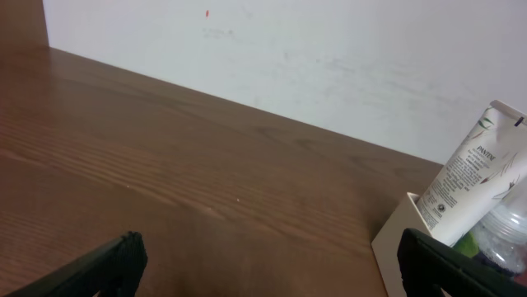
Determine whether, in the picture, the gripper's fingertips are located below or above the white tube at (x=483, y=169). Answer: Below.
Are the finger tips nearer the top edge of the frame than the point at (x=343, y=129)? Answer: No.
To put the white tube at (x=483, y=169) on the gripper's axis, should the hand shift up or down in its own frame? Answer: Down.
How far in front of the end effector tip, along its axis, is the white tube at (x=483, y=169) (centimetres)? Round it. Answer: 14 centimeters.
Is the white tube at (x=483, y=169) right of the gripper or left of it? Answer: Right.
